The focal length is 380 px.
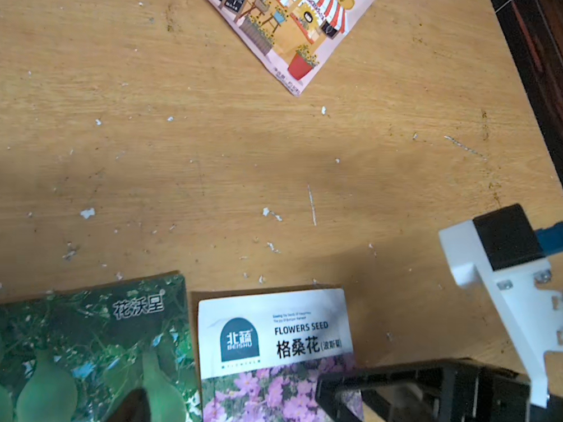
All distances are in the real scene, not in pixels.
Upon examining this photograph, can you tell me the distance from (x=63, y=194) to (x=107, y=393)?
10.6 cm

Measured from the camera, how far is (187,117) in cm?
26.6

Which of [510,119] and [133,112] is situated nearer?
[133,112]

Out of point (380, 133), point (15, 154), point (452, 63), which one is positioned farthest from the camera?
point (452, 63)

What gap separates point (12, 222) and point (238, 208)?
135 millimetres

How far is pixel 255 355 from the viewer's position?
0.24 metres

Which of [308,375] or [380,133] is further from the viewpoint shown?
[380,133]

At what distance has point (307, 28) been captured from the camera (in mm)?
349

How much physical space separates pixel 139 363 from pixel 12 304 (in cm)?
7.2

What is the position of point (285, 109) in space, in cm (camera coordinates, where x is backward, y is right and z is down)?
(-31.1, 0.3, -8.0)

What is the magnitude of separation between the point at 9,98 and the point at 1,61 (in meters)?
0.02

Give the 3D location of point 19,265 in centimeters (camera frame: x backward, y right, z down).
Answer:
(-19.5, -14.0, 2.7)

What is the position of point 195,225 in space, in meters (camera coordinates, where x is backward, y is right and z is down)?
(-0.249, -0.057, 0.009)

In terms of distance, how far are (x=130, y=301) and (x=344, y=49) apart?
292 millimetres

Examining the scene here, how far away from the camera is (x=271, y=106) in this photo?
0.31m

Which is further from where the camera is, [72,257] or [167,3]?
[167,3]

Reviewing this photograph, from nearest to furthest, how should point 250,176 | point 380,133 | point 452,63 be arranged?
point 250,176 < point 380,133 < point 452,63

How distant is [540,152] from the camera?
49.6 centimetres

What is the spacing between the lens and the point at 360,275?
0.30m

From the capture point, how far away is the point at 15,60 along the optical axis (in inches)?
8.63

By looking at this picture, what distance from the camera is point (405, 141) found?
0.37m

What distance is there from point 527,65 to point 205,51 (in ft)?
1.67

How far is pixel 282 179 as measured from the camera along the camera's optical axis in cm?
29.2
